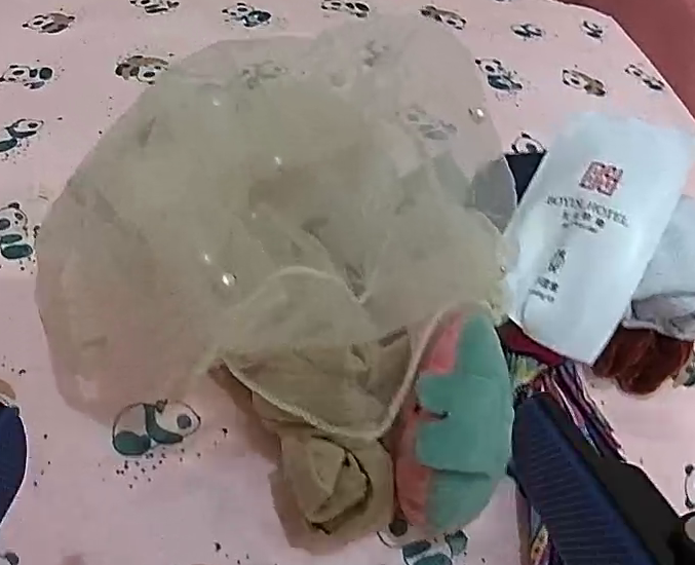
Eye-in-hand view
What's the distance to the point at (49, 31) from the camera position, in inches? About 14.6 inches from the camera.
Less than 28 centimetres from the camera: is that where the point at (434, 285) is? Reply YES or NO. YES.
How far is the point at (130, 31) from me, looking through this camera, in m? It's about 0.379 metres away.
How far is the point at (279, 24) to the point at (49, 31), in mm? roughly 160 millimetres
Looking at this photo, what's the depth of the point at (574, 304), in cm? Around 22.7 centimetres.
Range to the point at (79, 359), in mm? Somewhere near 187 millimetres.
